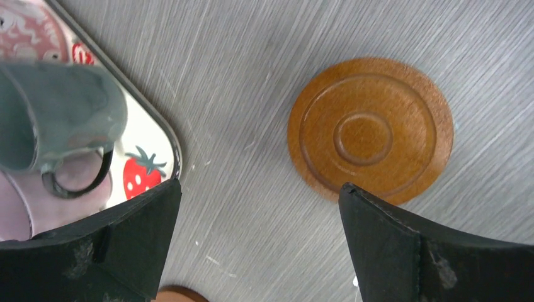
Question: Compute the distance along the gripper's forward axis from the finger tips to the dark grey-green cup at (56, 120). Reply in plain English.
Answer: I'd say 6.9 centimetres.

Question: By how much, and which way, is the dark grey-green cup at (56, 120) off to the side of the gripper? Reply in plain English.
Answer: 15.3 centimetres to the left or so.

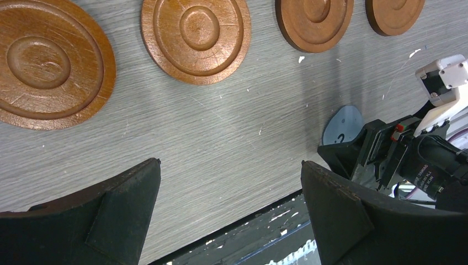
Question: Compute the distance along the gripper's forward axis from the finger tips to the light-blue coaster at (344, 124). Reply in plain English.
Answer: I'd say 16.4 centimetres.

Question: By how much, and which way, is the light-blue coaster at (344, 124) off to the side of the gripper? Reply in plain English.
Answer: 17.4 centimetres to the right or so.

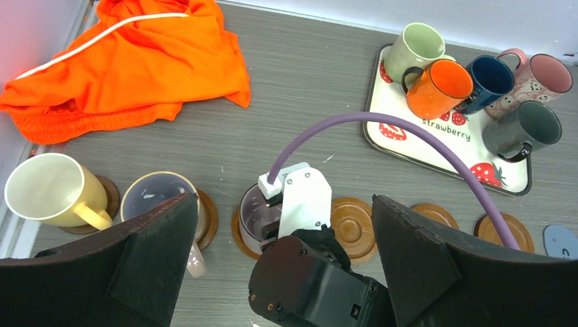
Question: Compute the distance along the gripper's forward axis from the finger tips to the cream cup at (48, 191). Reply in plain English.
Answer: I'd say 13.7 centimetres.

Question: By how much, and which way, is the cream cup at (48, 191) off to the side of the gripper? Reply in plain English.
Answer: 31.3 centimetres to the left or so.

